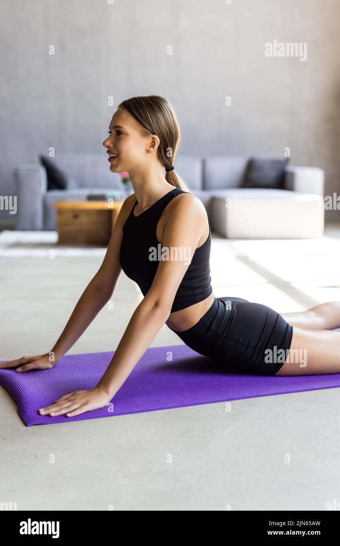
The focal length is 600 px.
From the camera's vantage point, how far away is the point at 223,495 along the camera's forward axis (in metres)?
1.29

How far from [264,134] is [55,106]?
2583mm

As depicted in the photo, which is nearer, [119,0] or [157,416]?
[157,416]

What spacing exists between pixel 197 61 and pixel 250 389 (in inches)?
242

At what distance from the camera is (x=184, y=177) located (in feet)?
22.2

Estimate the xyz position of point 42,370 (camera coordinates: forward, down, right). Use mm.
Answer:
(1998, 323, -423)

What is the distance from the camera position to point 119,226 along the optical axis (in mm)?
1971

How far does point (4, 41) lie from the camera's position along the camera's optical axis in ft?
22.8

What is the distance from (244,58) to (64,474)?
683 centimetres

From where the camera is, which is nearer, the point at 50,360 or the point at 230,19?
the point at 50,360

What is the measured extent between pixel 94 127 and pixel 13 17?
151 centimetres

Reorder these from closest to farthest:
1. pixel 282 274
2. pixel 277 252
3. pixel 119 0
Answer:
pixel 282 274 < pixel 277 252 < pixel 119 0

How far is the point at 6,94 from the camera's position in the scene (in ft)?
23.1

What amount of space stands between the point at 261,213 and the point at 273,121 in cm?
220

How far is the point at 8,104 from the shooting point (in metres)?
7.05

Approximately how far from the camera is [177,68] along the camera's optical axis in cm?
729

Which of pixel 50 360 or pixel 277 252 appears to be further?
pixel 277 252

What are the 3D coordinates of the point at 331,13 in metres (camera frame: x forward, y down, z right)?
(7.41, -3.18, 1.98)

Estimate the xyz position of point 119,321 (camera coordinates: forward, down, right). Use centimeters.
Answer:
(279, 23, -24)

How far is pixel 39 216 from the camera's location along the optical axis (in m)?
6.05

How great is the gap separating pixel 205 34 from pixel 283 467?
673cm

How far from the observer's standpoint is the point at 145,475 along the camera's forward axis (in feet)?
4.52

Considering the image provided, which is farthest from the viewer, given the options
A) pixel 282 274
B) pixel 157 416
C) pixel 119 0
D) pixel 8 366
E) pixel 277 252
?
pixel 119 0
